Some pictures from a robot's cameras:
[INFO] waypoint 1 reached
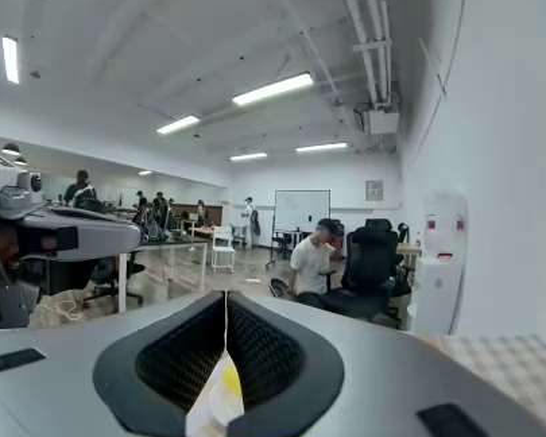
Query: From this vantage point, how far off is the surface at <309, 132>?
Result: About 493 centimeters from the camera.
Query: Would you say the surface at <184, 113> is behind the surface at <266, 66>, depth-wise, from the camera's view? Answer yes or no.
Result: yes
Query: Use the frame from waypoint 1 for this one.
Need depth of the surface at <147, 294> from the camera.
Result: The depth is 225 centimeters.
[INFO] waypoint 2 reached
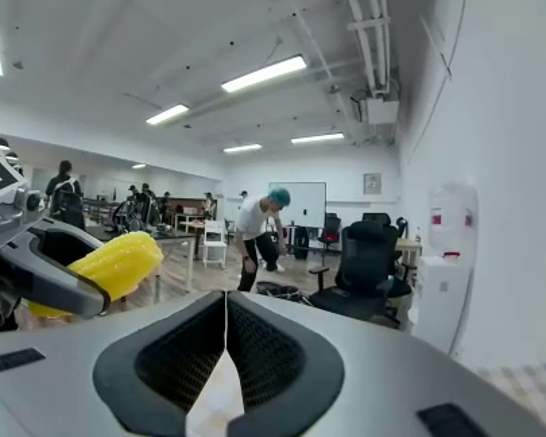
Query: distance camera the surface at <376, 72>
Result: Around 221 centimeters.
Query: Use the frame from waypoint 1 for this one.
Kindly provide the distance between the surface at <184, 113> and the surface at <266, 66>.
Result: Around 250 centimeters, point to point.
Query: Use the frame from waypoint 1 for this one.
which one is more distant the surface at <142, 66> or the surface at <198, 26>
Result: The surface at <142, 66> is farther.
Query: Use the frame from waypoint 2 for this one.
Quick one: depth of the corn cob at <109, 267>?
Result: I'd say 13 centimeters.
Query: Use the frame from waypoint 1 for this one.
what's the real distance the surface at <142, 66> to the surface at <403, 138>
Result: ~546 centimeters
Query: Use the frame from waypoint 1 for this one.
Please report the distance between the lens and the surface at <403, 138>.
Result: It's about 393 centimeters away.
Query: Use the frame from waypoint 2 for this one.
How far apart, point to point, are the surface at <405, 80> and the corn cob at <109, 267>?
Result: They're about 385 centimeters apart.
